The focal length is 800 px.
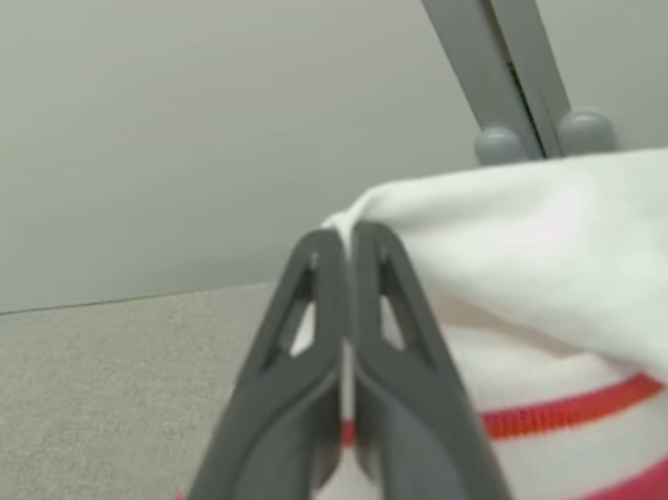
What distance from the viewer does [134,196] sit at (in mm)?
831

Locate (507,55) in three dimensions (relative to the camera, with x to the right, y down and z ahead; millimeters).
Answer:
(133, -149, 599)

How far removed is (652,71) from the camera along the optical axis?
0.56 metres

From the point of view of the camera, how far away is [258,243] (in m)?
0.84

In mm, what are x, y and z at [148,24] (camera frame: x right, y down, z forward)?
(-153, -188, 645)

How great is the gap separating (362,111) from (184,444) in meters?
0.36

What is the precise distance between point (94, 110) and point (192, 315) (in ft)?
1.15

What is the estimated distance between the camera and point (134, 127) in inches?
29.35

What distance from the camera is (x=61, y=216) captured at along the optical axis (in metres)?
0.89

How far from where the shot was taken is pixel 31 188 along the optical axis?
86.4 cm

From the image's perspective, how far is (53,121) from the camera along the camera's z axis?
0.77 m

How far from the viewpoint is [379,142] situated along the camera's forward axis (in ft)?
2.24

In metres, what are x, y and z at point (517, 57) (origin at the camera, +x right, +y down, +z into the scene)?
(0.138, -0.145, 0.587)

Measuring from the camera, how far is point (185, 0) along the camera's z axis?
617mm
